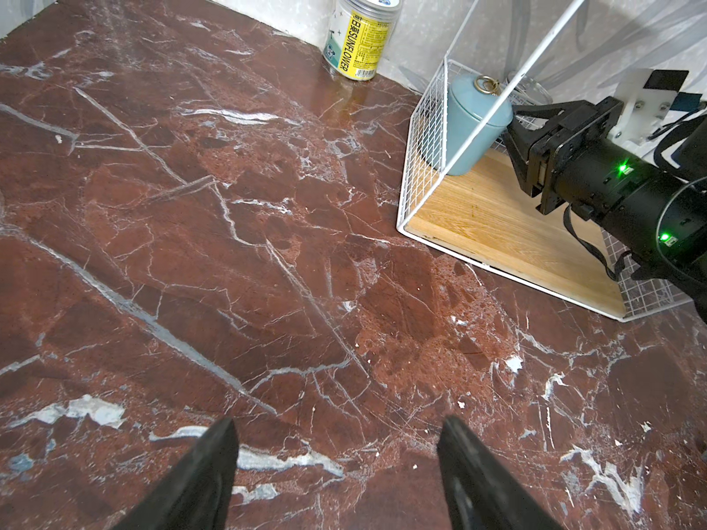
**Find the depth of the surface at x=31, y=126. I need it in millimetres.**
approx. 233 millimetres

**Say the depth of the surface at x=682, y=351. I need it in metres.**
approx. 0.397 metres

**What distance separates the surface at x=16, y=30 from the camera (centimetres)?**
approx. 26.8 centimetres

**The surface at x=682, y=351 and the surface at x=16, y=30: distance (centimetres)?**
approx. 81.2 centimetres

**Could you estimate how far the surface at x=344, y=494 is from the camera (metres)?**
approx. 0.201 metres

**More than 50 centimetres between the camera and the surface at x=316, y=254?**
no

